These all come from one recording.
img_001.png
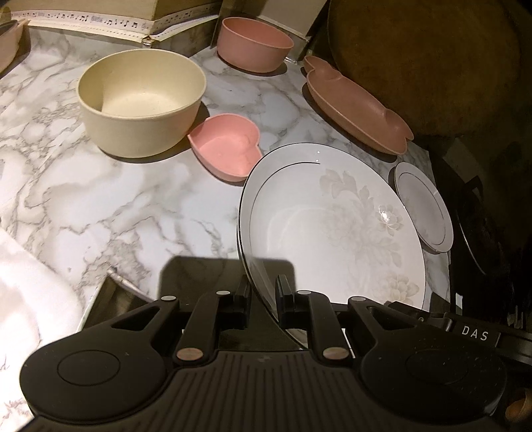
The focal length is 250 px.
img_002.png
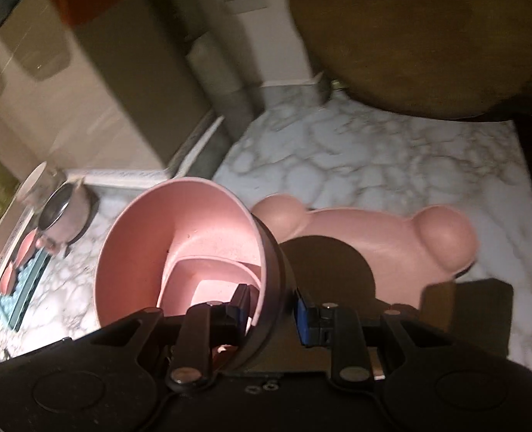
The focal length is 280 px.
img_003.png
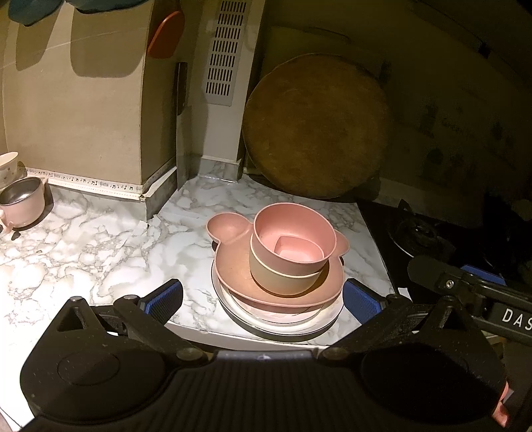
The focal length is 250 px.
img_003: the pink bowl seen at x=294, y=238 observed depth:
0.36 m
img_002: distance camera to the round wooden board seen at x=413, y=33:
0.28 m
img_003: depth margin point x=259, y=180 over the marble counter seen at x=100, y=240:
0.31 m
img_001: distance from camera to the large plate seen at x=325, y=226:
0.23 m
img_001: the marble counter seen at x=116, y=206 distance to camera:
0.16 m
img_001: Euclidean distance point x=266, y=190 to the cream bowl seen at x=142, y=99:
0.17 m
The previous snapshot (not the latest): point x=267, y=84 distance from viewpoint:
0.48 m
